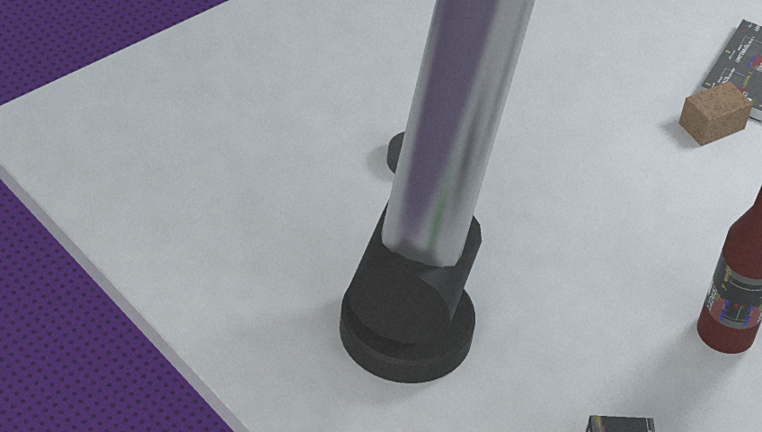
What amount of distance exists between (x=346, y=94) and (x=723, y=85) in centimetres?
42.8

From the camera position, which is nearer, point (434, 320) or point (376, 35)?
point (434, 320)

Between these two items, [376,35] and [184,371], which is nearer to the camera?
[184,371]

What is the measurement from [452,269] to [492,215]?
0.811 feet

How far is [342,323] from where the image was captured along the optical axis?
5.677 ft

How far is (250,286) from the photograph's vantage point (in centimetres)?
179.0

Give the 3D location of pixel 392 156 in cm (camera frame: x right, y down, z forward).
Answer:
(1.2, -6.5, 190.7)

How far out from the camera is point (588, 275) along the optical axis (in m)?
1.839

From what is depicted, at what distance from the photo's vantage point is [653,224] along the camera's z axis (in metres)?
1.898

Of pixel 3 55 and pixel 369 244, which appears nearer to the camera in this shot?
pixel 369 244

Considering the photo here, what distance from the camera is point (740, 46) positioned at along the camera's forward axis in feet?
6.837

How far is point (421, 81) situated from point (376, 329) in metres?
0.298

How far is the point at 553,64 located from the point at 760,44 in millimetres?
251

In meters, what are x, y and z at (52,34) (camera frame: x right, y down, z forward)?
(-0.575, -0.317, 3.086)

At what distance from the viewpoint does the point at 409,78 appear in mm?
2022

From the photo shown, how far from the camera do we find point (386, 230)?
1.637 m

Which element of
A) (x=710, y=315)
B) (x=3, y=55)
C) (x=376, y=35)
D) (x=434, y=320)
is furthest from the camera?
(x=3, y=55)

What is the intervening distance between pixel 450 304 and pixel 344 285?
19.1 centimetres

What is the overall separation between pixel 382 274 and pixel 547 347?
0.230 meters

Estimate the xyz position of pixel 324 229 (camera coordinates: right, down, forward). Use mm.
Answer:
(-59, 14, 1852)

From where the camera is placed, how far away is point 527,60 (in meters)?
2.061

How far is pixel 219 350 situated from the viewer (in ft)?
5.677

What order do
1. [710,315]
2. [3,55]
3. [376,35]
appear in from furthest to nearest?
[3,55], [376,35], [710,315]
